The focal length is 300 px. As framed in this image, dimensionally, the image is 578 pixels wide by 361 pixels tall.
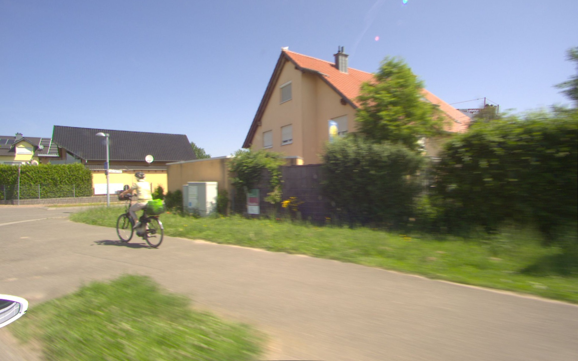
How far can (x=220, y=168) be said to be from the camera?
13309 millimetres

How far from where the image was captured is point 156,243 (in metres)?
7.25

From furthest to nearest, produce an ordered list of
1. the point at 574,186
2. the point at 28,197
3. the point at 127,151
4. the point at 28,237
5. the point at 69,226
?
the point at 127,151 > the point at 28,197 > the point at 69,226 > the point at 28,237 > the point at 574,186

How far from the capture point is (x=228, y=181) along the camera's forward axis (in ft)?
42.4

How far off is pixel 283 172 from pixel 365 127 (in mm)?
3449

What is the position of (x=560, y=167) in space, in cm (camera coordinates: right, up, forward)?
(618, 41, 673)

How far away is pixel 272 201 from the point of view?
11311mm

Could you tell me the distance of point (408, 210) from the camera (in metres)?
8.83

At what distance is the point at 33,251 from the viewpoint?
6.63 metres

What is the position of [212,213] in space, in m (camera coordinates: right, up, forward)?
(-3.19, -1.09, 12.26)

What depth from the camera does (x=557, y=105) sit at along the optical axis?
7.60m

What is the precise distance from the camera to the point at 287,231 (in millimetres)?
8777

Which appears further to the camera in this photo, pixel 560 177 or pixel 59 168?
pixel 59 168

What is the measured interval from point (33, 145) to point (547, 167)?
75.1 meters

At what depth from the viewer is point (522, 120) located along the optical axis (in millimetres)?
7497

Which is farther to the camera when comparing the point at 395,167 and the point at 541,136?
the point at 395,167

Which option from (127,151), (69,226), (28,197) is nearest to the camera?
(69,226)

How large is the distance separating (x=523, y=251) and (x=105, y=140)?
41351 millimetres

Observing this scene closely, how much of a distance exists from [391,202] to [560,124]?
4.27m

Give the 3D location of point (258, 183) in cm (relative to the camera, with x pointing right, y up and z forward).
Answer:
(-129, 10, 1216)

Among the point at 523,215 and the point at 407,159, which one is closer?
the point at 523,215

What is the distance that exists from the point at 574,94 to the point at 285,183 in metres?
8.84

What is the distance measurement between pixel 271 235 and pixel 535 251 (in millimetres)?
5585
